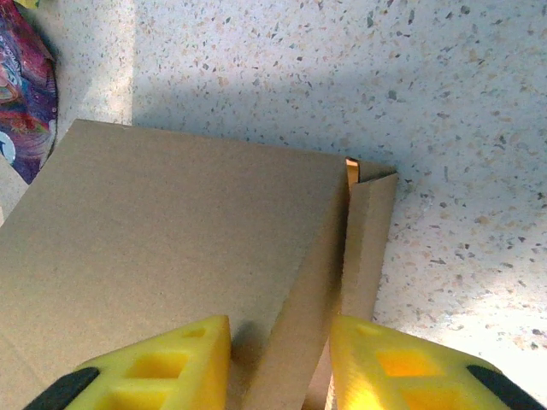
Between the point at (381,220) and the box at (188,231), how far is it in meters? Measured point to point, the box at (188,231) and the point at (381,220) are 0.071 m apart.
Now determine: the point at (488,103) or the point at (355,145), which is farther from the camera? Ranking the point at (488,103) and the point at (355,145) by depth, the farther comes out as the point at (355,145).
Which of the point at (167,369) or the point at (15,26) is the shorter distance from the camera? Between the point at (167,369) and the point at (15,26), the lens is nearest to the point at (167,369).
